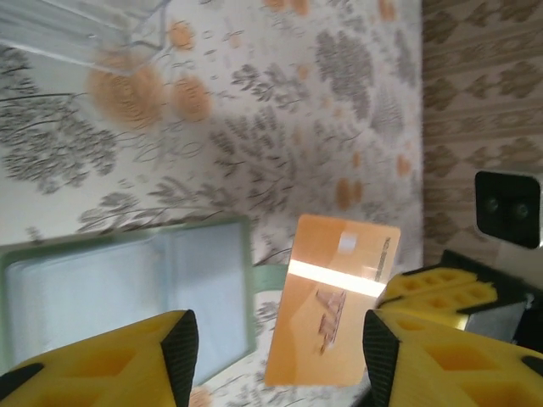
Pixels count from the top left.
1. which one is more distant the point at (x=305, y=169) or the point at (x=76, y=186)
The point at (x=305, y=169).
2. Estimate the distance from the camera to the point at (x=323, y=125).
Approximately 0.342 m.
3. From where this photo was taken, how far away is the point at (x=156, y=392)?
Approximately 0.065 m.
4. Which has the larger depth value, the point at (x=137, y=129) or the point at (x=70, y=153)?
The point at (x=137, y=129).
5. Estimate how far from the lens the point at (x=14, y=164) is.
Approximately 0.137 m.
